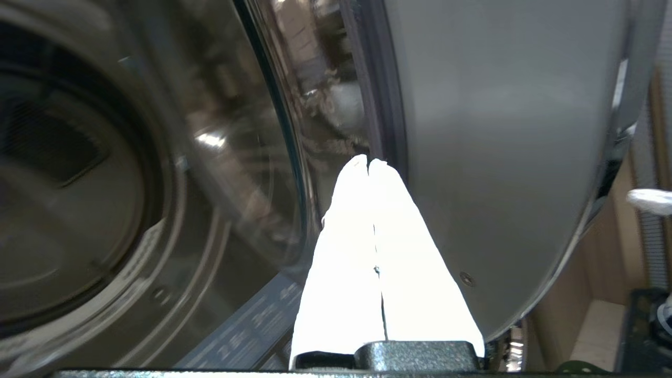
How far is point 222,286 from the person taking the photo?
0.533 metres

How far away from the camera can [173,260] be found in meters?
0.501

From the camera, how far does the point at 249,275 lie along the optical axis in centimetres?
56.6

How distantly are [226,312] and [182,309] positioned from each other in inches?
2.66

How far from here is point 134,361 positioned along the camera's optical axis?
0.447m

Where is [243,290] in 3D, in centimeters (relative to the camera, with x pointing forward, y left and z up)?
(55.7, 14.8, -15.9)

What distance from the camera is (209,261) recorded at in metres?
0.527

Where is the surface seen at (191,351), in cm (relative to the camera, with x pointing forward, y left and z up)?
(49.0, 20.4, -22.8)

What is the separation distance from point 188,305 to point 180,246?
3.40 inches

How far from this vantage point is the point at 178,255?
50.5 cm

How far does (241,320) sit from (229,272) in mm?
81

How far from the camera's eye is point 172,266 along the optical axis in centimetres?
49.9

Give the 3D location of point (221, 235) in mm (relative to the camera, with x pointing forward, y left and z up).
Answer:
(541, 178, -69)

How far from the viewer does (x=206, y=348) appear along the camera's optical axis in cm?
50.5

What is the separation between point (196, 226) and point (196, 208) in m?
0.026

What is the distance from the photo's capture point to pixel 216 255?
0.535m
